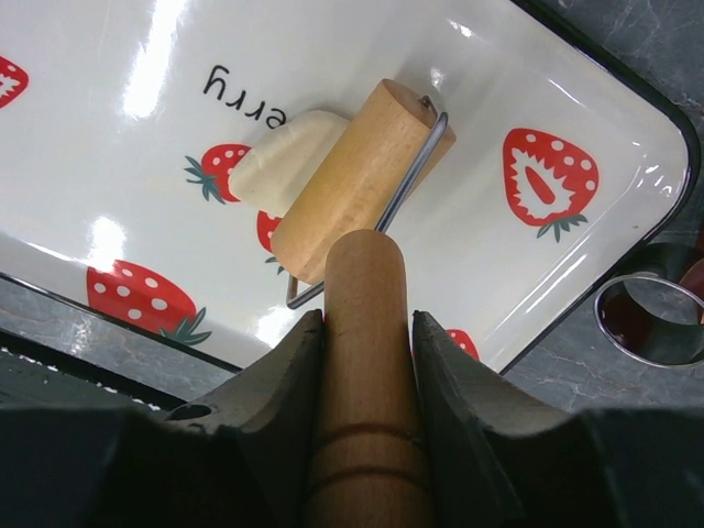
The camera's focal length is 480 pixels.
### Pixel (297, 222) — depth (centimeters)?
22.1

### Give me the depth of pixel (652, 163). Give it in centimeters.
22.5

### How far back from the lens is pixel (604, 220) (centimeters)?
24.8

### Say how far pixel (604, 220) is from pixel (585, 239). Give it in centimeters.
1.4

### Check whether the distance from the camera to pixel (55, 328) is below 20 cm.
Nope

